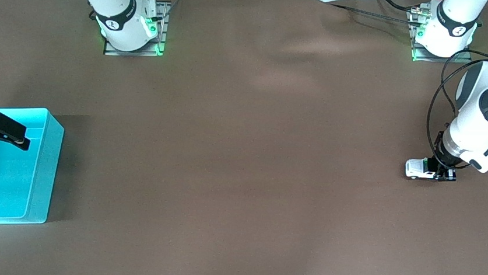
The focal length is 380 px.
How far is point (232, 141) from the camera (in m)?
1.152
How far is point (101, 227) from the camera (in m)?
1.065
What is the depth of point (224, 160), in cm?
113.3
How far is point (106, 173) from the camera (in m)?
1.119
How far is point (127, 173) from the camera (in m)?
1.118
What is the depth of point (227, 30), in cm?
127.5
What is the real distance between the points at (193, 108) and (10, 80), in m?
0.605
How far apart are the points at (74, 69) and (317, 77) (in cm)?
78.5
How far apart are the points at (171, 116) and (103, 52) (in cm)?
34.1
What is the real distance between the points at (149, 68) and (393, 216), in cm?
89.5
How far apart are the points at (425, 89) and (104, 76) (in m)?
1.031
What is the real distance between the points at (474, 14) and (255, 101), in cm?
68.5
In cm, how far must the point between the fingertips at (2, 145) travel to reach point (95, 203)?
40.9
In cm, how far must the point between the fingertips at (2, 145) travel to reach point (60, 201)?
42.9
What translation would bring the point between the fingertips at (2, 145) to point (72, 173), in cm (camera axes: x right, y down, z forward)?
-10.4, 3.6, 42.0
